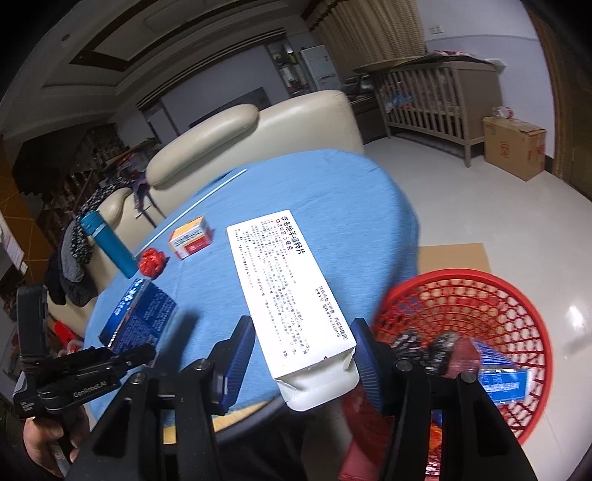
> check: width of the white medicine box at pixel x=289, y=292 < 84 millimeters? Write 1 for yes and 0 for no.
1
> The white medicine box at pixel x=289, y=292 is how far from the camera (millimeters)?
Roughly 119 millimeters
